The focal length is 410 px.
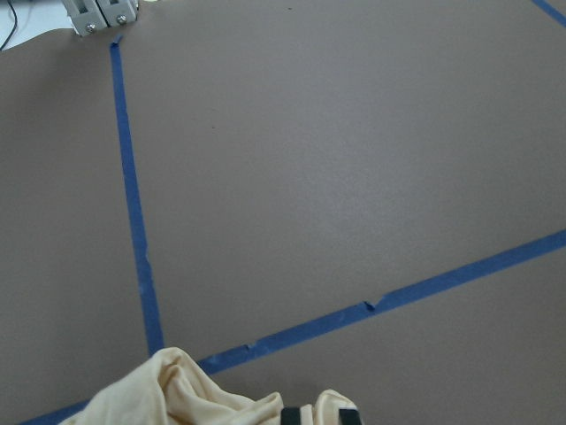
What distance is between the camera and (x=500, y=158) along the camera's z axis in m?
0.289

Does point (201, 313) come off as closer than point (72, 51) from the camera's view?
Yes

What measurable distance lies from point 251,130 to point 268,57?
0.304ft

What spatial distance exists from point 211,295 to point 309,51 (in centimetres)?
24.6

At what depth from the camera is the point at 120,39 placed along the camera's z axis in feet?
1.414

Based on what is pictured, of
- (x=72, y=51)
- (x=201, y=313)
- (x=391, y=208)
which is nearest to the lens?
(x=201, y=313)

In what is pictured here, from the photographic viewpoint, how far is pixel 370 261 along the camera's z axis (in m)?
0.257

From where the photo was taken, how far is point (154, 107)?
14.37 inches

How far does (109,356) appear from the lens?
244mm

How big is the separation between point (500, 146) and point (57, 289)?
0.324m

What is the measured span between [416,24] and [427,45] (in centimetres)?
3.4

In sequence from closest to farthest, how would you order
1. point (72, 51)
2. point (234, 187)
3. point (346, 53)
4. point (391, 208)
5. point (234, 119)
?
point (391, 208) → point (234, 187) → point (234, 119) → point (346, 53) → point (72, 51)

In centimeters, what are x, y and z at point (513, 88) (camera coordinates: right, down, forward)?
(18.3, -9.8, 32.5)

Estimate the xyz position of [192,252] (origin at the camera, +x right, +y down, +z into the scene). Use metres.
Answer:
(-0.062, 0.028, 0.278)

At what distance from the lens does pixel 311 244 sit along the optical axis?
0.269m

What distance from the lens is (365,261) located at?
25.8cm

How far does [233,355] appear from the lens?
235mm

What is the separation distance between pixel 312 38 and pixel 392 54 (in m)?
0.078

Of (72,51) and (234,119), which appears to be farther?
(72,51)

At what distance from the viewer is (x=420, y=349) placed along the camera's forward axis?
0.737 ft

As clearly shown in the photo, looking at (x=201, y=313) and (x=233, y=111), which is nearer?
(x=201, y=313)

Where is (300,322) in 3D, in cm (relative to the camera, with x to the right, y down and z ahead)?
(1.0, 6.6, 24.1)

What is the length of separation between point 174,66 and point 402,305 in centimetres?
30.4
